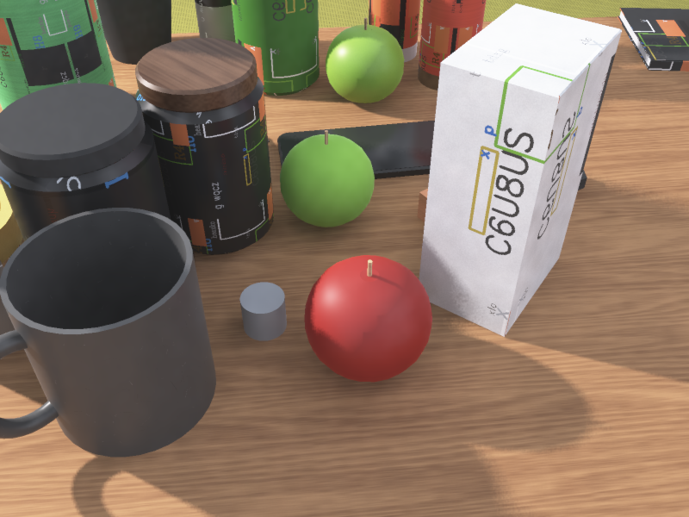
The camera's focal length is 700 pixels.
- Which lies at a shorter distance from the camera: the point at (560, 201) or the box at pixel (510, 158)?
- the box at pixel (510, 158)
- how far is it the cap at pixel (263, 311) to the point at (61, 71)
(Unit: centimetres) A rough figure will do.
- ~24 cm
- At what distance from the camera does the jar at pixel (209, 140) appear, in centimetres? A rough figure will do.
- ~43 cm
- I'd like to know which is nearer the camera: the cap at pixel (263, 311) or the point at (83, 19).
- the cap at pixel (263, 311)
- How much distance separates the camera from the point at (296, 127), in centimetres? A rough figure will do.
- ~63 cm
